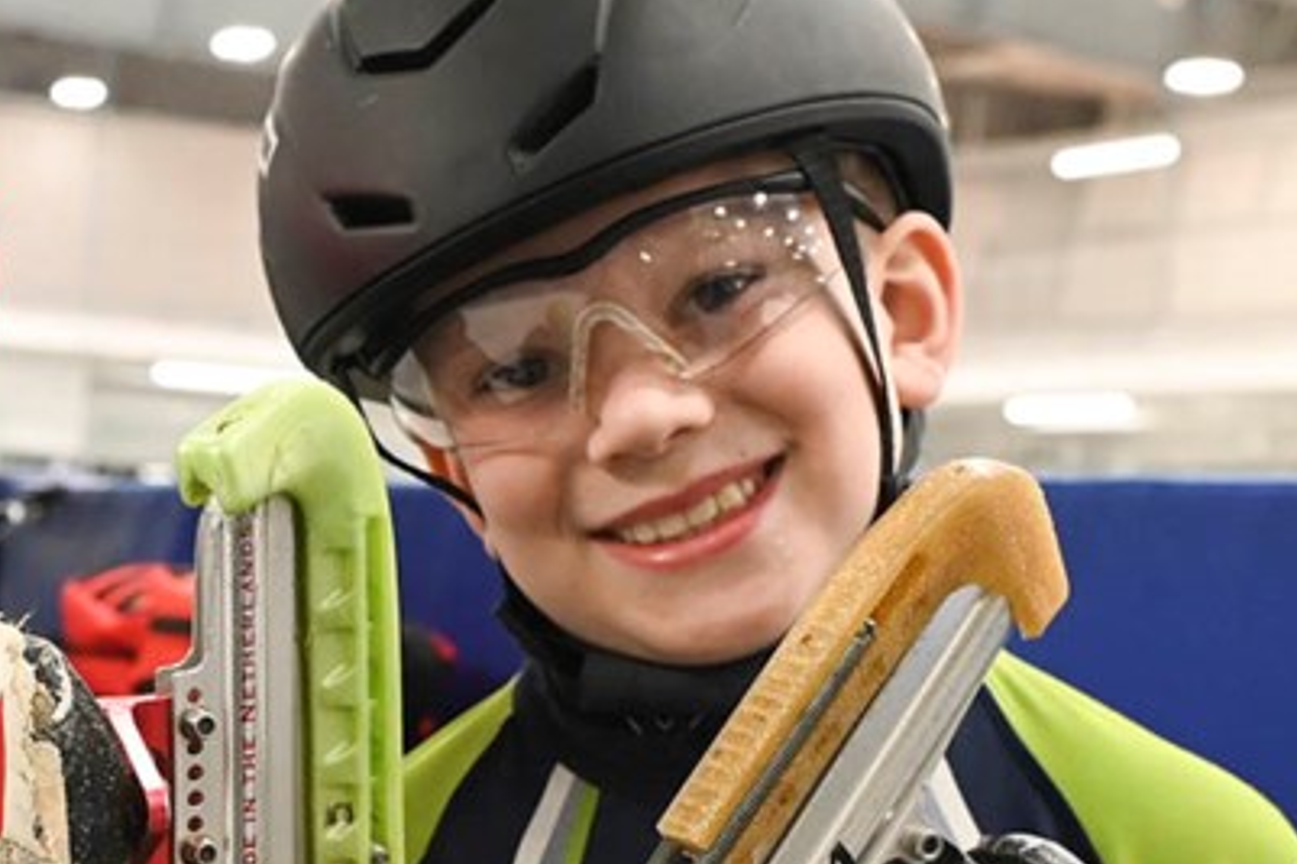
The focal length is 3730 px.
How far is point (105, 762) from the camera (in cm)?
95.3
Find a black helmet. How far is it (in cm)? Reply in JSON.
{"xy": [564, 79], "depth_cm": 107.4}
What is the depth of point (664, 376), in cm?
106.3
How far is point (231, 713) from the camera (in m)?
0.964
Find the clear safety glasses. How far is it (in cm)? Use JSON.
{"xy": [609, 289], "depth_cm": 107.7}
